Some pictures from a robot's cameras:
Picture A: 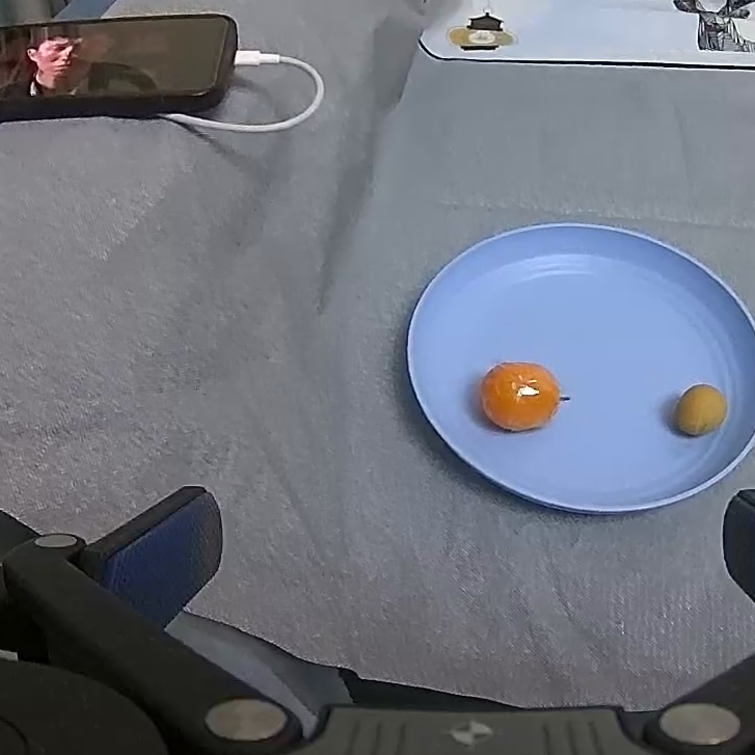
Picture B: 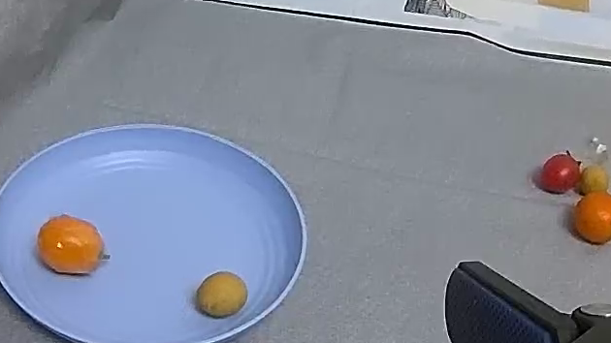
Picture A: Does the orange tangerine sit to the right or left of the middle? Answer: right
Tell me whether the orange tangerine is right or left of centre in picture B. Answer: left
